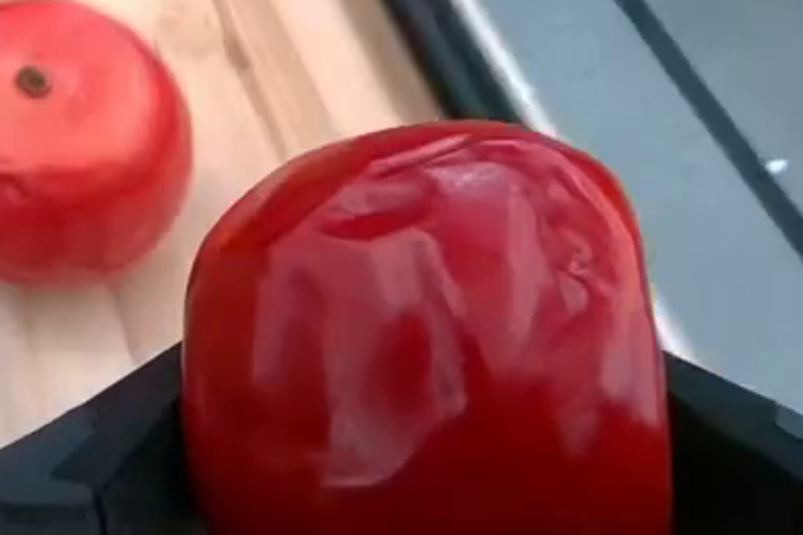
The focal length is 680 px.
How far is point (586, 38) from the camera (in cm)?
140.3
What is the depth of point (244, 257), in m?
0.075
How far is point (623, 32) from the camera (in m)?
1.426
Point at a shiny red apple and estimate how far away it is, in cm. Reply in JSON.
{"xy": [422, 361], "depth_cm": 6.8}
